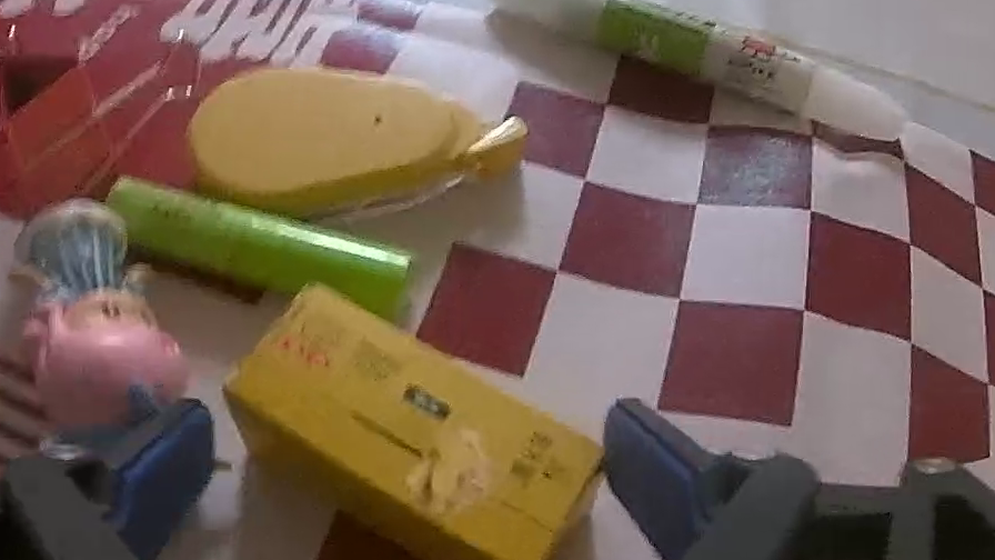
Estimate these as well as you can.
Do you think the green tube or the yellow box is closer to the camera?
yellow box
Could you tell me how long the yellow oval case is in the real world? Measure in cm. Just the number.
9
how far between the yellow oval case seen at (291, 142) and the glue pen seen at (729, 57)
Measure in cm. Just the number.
13
